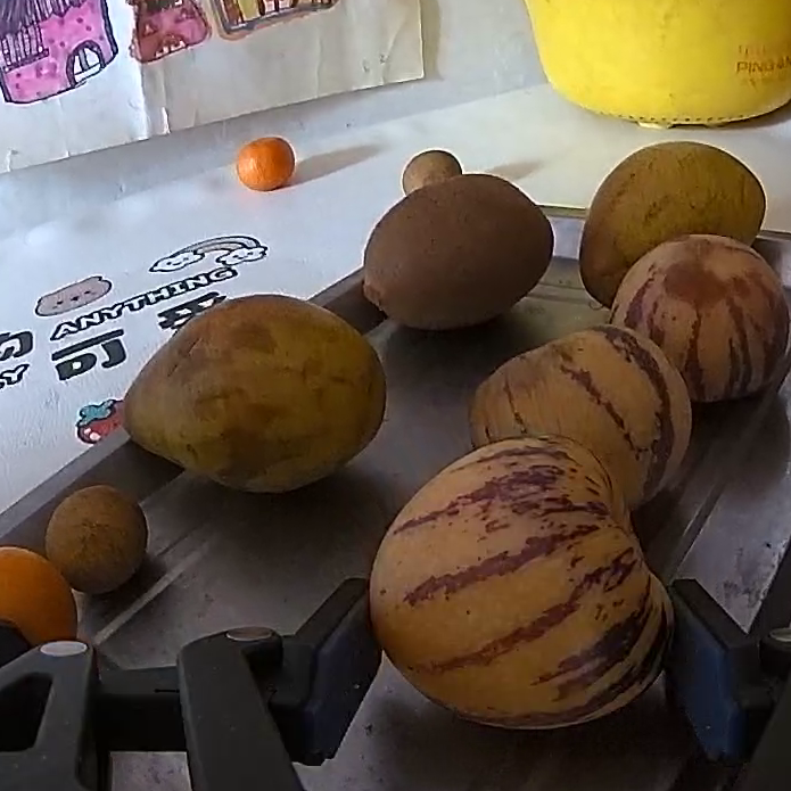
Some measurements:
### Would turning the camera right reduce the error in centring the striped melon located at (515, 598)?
yes

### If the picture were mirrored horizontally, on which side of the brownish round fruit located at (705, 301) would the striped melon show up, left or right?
right

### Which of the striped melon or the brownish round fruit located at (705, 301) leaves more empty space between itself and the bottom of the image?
the brownish round fruit

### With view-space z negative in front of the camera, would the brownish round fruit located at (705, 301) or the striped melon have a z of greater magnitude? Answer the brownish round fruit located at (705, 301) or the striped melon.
the brownish round fruit

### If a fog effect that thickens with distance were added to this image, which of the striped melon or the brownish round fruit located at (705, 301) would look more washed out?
the brownish round fruit

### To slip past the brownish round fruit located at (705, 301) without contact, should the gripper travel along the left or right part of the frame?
left

